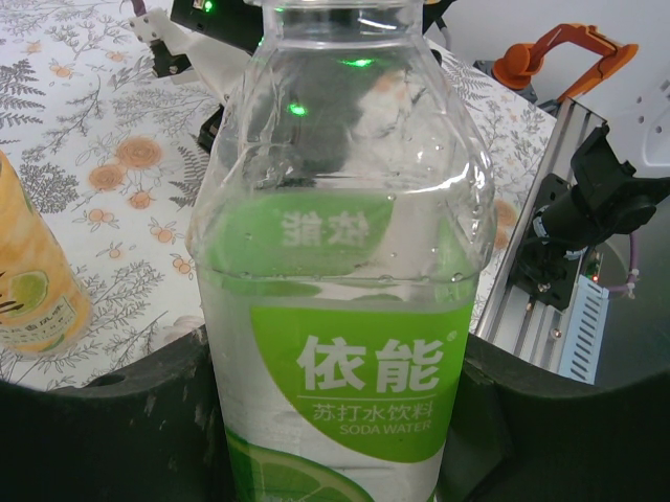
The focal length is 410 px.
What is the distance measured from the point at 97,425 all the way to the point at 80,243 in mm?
345

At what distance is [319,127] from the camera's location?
7.0cm

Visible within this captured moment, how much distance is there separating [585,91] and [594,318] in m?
0.405

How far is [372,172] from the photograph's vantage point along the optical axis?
0.225 ft

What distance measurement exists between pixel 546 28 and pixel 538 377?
71.8 cm

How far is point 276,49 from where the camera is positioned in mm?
76

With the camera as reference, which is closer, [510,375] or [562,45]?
[510,375]

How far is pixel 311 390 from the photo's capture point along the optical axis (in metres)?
0.075

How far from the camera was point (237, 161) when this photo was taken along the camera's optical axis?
0.073 metres

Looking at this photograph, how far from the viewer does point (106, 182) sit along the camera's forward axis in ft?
1.229

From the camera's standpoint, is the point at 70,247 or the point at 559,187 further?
the point at 559,187

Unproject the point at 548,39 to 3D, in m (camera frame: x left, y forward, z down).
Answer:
(-0.336, 0.629, -0.330)

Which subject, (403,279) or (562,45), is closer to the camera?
(403,279)

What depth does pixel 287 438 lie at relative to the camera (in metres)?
0.080

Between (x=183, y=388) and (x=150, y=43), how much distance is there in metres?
0.281

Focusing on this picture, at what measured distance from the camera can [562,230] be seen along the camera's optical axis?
1.482 ft

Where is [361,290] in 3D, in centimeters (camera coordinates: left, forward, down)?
(-0.5, 6.8, 0.6)

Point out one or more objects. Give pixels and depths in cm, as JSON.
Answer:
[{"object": "green-labelled bottle", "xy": [345, 314], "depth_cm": 6.9}]
